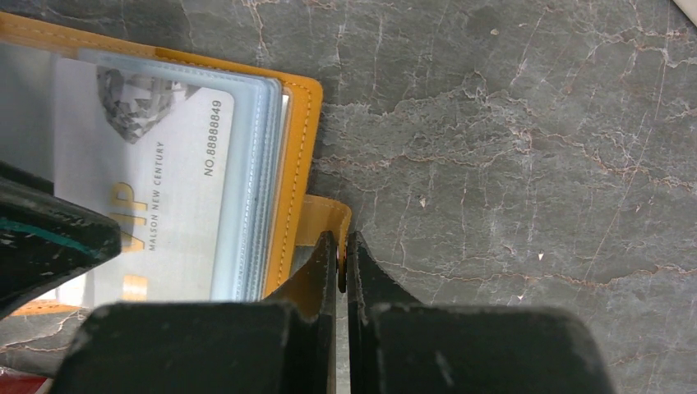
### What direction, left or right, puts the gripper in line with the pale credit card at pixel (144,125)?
Left.

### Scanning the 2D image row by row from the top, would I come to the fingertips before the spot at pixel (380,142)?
No.

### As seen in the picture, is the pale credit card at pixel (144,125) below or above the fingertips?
Above.

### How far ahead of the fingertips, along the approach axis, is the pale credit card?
About 0.9 centimeters.

